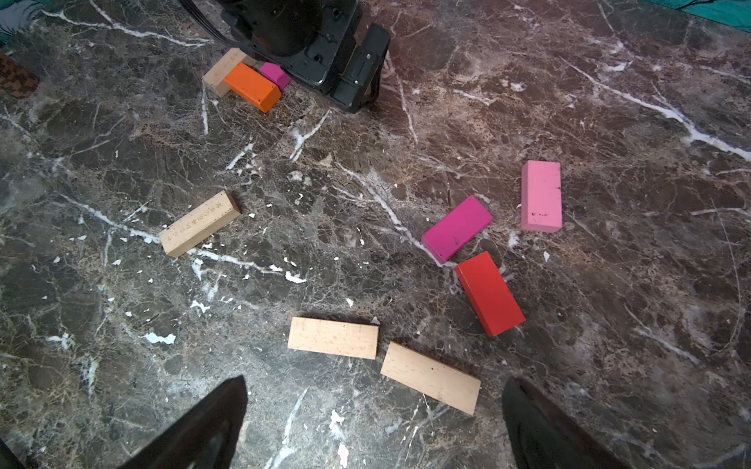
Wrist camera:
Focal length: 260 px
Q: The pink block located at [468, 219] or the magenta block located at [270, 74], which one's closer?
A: the pink block
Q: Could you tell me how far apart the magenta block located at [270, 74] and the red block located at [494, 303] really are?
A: 32.6 cm
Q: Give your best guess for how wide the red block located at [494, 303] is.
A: 3.3 cm
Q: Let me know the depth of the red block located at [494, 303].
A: 21.8 cm
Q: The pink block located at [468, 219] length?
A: 6.3 cm
